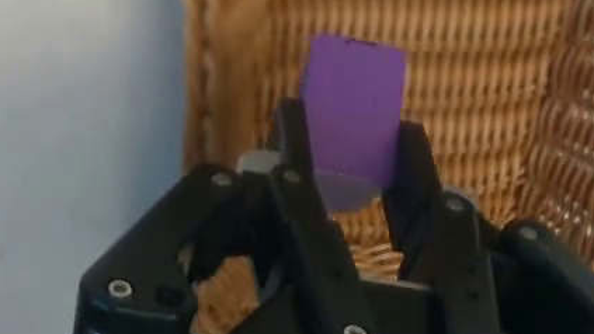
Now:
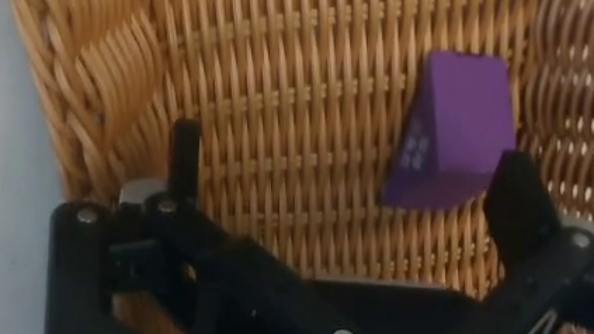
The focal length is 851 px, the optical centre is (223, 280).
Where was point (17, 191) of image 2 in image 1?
out of view
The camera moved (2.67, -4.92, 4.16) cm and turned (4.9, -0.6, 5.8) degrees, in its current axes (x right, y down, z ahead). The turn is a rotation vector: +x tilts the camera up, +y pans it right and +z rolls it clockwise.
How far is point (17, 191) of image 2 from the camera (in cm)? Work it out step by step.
Match in image 1: out of view, so can't triangulate
Depth ≈ 31.4 cm
